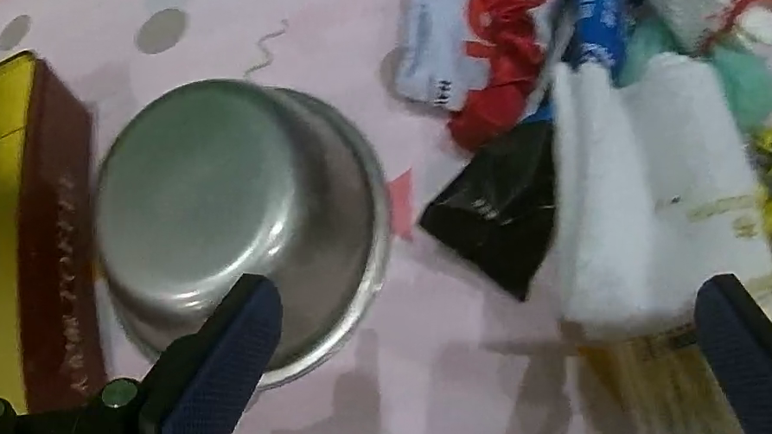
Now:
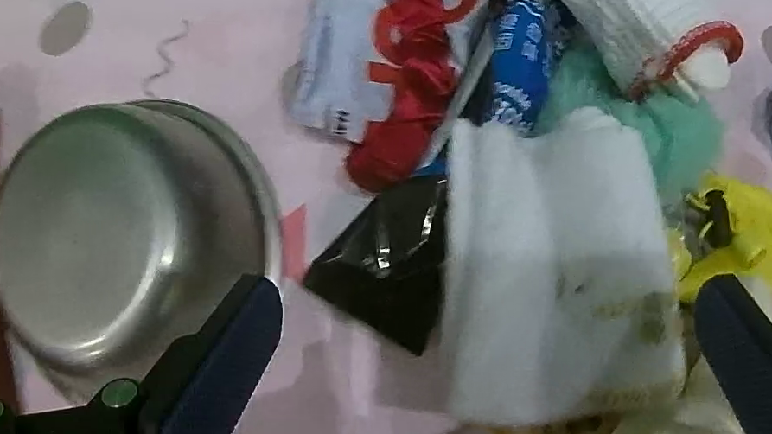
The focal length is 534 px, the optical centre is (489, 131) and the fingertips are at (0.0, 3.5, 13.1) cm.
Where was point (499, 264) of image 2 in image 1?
[604, 178]
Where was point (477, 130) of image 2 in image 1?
[574, 73]
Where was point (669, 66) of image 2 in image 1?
[729, 19]
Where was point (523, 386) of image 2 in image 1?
[634, 282]
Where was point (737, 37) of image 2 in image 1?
out of view
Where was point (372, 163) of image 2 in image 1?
[474, 123]
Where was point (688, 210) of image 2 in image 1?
[757, 153]
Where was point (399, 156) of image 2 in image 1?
[500, 114]
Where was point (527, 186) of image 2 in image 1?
[621, 113]
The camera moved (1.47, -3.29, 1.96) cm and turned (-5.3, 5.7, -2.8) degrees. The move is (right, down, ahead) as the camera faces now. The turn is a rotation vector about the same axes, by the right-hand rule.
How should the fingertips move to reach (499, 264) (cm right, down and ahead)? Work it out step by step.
Match in image 1: (604, 178)
Lens distortion: small
Corrected for the turn = (604, 178) rotated by (5.3, -5.7, 2.8) degrees = (548, 132)
Shift in y = 132 − 264 = -132 px
Pixels from centre = 132 − 131 = 1 px
Depth = (focal length × move down − pixels from centre × move ahead) / shift = (534 × (-3.29) − 1 × 1.96) / (-132) = (-1756.86 − 1.96) / (-132) = -1758.82 / (-132) = 13.3 cm
Right of the camera = (x − centre x) × depth / focal length = (499 − 489) × 13.3 / 534 = 0.2 cm
Down from the camera = (y − centre y) × depth / focal length = (264 − 131) × 13.3 / 534 = 3.3 cm
From the fingertips = (right, down, depth) − fingertips = (0.2, 3.3, 13.3) − (0.0, 3.5, 13.1) = (0.2, -0.2, 0.2) cm
If I closed now, would that point be between the fingertips? yes
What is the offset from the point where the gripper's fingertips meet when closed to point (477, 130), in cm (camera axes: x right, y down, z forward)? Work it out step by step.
Match in image 1: (574, 73)
Lens distortion: small
Corrected for the turn = (574, 73) rotated by (5.3, -5.7, 2.8) degrees = (525, 26)
Shift in y = 26 − 130 = -104 px
Pixels from centre = 26 − 131 = -105 px
Depth = (focal length × move down − pixels from centre × move ahead) / shift = (534 × (-3.29) − (-105) × 1.96) / (-104) = (-1756.86 − (-205.8)) / (-104) = -1551.06 / (-104) = 14.9 cm
Right of the camera = (x − centre x) × depth / focal length = (477 − 489) × 14.9 / 534 = -0.3 cm
Down from the camera = (y − centre y) × depth / focal length = (130 − 131) × 14.9 / 534 = 0.0 cm
From the fingertips = (right, down, depth) − fingertips = (-0.3, 0.0, 14.9) − (0.0, 3.5, 13.1) = (-0.3, -3.5, 1.8) cm
If I closed now, would that point be between the fingertips? no
